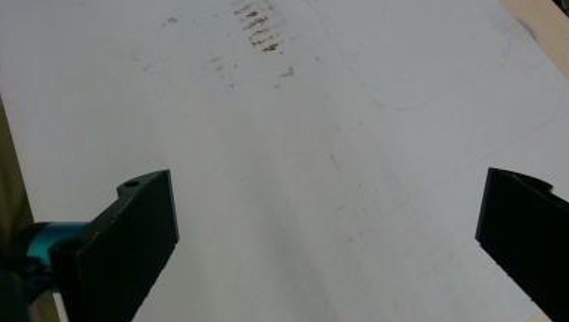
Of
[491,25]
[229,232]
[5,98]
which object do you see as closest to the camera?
[229,232]

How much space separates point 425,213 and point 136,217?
9.73 inches

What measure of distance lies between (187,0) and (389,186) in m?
0.273

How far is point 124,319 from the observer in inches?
2.84

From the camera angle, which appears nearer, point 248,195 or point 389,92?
point 248,195

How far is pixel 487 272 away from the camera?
0.255m

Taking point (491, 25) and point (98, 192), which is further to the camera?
point (491, 25)

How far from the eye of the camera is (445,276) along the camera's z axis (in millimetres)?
252

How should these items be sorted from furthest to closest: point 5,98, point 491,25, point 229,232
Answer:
point 491,25, point 5,98, point 229,232

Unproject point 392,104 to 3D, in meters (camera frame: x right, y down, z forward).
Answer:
(0.103, -0.054, 0.301)

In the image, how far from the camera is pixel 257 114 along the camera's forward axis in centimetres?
29.2

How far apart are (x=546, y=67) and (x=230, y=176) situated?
1.109 feet

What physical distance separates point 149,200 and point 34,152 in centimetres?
25.5

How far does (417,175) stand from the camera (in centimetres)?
27.9

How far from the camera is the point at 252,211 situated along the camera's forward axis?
10.36 inches

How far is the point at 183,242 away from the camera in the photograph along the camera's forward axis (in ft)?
0.830

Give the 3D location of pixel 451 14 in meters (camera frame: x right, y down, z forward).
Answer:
(0.181, -0.159, 0.340)

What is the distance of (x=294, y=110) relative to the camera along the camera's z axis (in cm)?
29.5

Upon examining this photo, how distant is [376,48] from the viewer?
32.2 centimetres

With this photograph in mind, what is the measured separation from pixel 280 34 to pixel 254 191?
16.2cm

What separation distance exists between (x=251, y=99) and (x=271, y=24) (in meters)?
0.089

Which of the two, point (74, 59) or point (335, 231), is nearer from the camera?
point (335, 231)

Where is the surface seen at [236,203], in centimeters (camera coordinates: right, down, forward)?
(-3.9, 3.5, 26.5)
